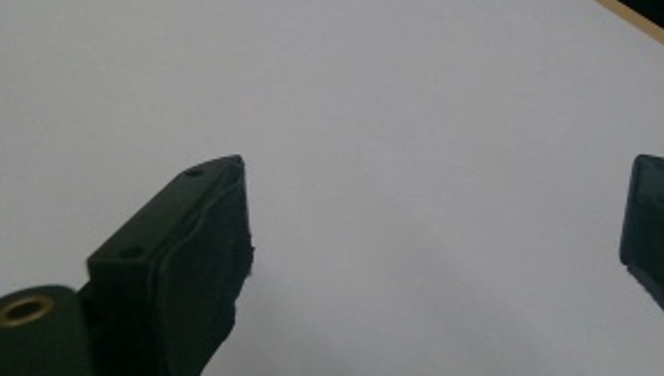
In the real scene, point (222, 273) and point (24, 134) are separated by 13.2 cm, point to point.
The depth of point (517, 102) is 26.4 cm.
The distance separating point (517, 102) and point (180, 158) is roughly 17.7 cm.
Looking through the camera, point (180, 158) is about 19.0 cm away.
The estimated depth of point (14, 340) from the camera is 6.2 cm.
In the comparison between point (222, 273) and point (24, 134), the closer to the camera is point (222, 273).
